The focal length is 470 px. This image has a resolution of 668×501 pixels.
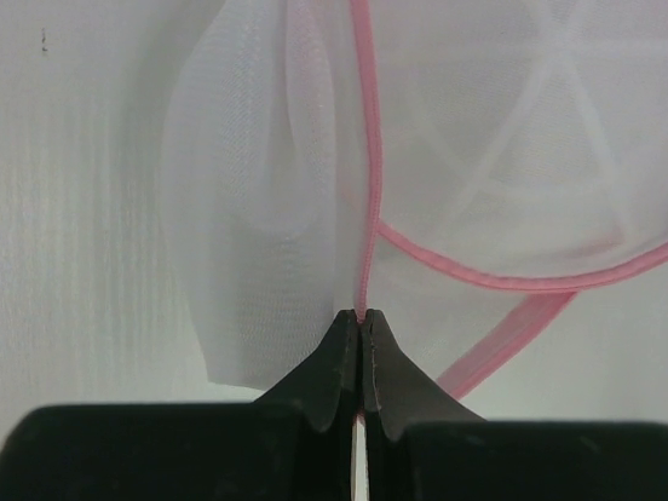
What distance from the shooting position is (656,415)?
302mm

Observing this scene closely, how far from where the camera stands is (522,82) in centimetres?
21.6

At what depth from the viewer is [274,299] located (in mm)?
191

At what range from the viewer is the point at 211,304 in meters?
0.189

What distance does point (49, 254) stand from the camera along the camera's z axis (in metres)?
0.163

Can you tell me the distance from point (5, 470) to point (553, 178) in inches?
9.65

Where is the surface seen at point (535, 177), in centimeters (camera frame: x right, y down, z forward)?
(10.0, -3.6, 22.9)

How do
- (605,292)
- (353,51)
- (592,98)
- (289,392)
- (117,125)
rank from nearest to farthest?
(289,392) → (117,125) → (353,51) → (592,98) → (605,292)

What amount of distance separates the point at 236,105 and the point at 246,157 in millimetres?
19

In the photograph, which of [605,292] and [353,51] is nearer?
[353,51]

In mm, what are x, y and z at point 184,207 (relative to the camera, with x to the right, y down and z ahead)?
(-55, -16, 177)

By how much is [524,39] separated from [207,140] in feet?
0.485

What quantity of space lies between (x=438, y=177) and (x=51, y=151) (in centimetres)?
15.2

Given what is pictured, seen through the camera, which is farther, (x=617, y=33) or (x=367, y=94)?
(x=617, y=33)

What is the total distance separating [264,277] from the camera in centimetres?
18.9

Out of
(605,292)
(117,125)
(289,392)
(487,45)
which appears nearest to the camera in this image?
(289,392)

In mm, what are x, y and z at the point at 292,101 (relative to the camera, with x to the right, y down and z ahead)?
(-15, -56, 179)

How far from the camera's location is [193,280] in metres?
0.184

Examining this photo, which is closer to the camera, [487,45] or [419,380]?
[419,380]

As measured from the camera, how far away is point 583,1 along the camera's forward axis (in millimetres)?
213

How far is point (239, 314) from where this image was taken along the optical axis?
0.628 ft

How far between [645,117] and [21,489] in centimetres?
29.6
